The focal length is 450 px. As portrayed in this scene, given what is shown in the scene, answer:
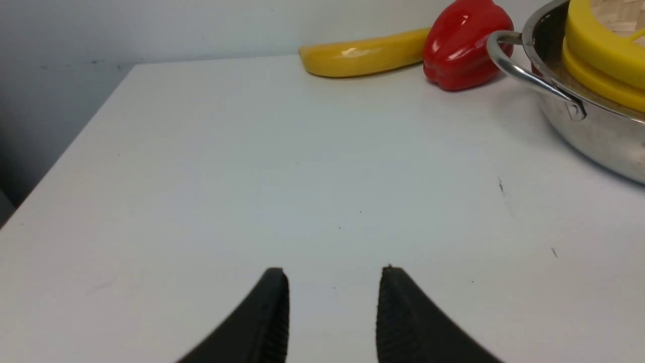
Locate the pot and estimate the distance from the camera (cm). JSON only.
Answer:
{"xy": [594, 136], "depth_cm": 31.2}

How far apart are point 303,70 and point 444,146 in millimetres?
199

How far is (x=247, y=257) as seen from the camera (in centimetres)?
30.3

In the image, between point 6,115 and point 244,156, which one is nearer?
point 244,156

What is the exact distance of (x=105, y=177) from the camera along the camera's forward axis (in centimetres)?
38.1

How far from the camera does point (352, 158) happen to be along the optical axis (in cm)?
37.6

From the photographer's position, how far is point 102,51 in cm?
53.2

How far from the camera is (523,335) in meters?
0.245

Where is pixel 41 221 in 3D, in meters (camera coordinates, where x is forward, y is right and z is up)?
(0.345, -0.214, -0.026)

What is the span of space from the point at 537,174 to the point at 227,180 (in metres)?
0.239

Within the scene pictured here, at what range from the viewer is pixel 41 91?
567 millimetres

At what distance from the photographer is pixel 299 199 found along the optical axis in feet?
1.119

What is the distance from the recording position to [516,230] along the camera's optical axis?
11.87 inches

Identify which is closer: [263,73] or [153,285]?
[153,285]

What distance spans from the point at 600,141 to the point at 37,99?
614 millimetres

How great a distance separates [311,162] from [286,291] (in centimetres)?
27.6

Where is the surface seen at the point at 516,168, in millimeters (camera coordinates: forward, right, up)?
(350, 147, 15)

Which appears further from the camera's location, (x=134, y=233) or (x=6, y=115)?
(x=6, y=115)
